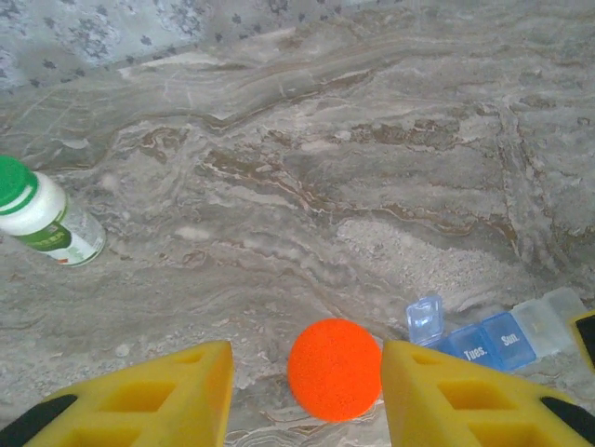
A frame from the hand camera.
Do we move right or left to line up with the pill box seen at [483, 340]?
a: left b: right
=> b
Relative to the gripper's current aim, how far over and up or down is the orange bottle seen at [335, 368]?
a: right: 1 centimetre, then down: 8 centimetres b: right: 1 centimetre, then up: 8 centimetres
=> a
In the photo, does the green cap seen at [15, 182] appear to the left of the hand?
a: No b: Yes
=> b
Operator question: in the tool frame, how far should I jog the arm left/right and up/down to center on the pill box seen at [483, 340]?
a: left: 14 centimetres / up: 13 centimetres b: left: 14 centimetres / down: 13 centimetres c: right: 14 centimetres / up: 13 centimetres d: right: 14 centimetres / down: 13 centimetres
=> d
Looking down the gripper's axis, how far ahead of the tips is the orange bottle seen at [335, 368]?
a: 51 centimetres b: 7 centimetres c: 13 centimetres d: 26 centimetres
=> b
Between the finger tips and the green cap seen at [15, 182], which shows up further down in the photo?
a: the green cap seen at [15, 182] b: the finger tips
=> b
